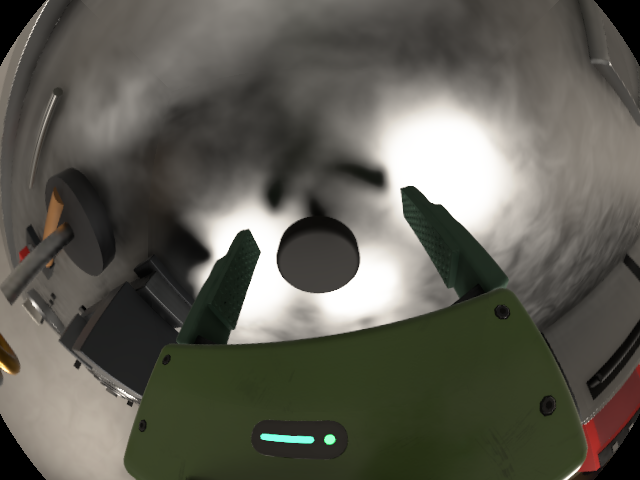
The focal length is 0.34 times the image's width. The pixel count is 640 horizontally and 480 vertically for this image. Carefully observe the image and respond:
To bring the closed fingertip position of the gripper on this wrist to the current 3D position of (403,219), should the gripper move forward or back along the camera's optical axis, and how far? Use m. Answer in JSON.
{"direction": "forward", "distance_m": 0.026}

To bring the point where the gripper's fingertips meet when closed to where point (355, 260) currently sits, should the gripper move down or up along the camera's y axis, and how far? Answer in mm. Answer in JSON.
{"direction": "down", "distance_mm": 25}

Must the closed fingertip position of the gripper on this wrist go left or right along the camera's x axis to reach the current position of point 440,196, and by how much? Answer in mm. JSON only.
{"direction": "right", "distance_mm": 95}

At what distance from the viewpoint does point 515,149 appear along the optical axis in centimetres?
12.9

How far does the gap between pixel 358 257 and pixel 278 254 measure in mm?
51

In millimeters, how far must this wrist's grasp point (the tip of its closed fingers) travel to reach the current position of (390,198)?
57

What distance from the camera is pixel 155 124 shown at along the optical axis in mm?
125

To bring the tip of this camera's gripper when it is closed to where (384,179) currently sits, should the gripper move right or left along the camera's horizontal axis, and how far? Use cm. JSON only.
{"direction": "right", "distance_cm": 4.4}

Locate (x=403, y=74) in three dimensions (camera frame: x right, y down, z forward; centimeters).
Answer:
(5.6, -11.1, 11.1)

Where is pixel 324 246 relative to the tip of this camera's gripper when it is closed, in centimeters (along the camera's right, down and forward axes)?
(-0.1, 1.6, -1.3)

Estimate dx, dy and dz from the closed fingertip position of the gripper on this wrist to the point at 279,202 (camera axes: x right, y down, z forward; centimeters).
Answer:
(-3.5, -1.7, 2.0)

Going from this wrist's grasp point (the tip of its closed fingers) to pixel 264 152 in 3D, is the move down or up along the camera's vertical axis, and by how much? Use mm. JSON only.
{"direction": "up", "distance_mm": 50}

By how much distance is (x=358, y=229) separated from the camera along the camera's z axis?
0.18 meters

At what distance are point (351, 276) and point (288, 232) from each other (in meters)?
0.05

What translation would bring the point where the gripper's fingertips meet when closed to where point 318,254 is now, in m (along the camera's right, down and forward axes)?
(-0.005, 0.021, -0.010)

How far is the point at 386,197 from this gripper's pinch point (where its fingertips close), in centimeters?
5.4

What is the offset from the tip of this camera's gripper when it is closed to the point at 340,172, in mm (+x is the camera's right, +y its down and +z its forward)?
(11, -36, 6)

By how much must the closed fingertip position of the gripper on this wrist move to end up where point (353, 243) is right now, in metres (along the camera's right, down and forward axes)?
(0.017, 0.014, -0.012)

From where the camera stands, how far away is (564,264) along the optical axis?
0.20 m

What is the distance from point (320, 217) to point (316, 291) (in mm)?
53
